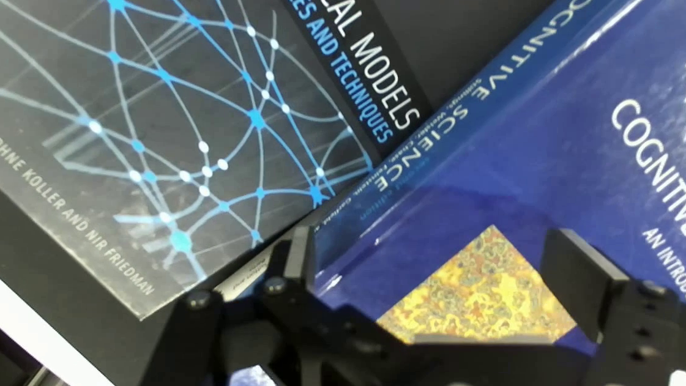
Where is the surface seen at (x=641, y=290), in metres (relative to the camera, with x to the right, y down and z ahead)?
(0.076, 0.025, 0.107)

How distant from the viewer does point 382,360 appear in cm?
8.3

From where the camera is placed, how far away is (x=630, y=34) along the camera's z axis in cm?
13.8

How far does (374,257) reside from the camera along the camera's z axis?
0.15 metres

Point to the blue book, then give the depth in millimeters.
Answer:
(510, 166), 150 millimeters

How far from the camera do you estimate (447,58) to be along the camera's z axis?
17.4 cm

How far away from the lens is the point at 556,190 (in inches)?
6.12

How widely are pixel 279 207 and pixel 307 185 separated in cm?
1.6

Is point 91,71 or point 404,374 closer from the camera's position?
point 404,374

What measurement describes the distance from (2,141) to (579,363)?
0.21 m

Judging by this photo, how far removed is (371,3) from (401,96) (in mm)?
39

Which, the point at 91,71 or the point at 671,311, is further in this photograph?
the point at 91,71

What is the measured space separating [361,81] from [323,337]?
4.56 inches

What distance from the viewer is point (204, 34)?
0.16 meters

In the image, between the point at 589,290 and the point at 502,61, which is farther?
the point at 502,61

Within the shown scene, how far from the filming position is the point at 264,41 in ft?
0.54

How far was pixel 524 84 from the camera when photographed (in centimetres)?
14.3

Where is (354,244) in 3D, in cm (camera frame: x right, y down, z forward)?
(0.4, 1.9, 15.3)
